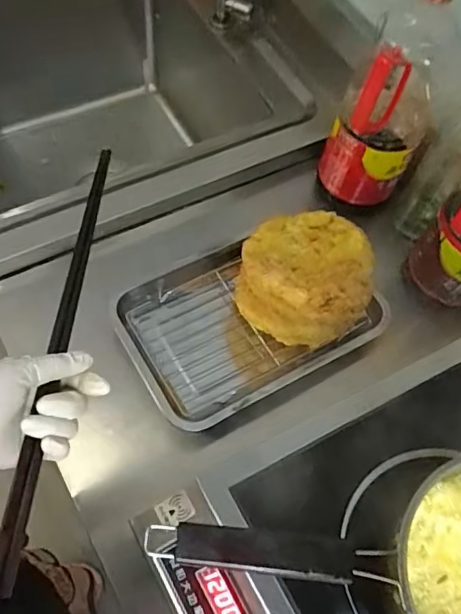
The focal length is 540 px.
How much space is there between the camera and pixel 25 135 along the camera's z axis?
46.22 inches

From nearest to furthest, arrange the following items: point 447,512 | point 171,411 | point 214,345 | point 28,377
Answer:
point 28,377
point 447,512
point 171,411
point 214,345

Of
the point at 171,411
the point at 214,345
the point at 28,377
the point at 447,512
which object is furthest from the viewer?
the point at 214,345

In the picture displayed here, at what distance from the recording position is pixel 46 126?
46.57 inches

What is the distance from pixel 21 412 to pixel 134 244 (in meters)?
0.450

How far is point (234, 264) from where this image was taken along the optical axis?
70.6 centimetres

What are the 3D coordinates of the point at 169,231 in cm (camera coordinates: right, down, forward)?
(-9.3, -10.6, 79.8)

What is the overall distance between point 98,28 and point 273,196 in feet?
2.103

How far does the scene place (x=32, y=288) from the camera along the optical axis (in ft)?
2.395

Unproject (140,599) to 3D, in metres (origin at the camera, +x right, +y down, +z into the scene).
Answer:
(-0.207, 0.671, 1.147)

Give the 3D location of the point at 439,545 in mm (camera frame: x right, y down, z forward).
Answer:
(161, 187, 407)

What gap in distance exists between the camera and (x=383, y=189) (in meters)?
0.760

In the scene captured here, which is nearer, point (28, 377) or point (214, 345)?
point (28, 377)

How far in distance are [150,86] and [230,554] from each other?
1165 mm

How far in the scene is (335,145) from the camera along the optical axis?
74.1cm

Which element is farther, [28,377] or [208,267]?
[208,267]

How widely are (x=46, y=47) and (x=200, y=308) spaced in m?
0.814

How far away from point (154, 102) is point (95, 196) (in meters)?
0.926

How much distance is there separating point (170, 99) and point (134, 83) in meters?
0.152

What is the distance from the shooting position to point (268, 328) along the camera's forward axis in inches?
24.96

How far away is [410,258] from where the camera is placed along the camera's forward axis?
0.737 m

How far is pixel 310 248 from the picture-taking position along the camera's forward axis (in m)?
0.631
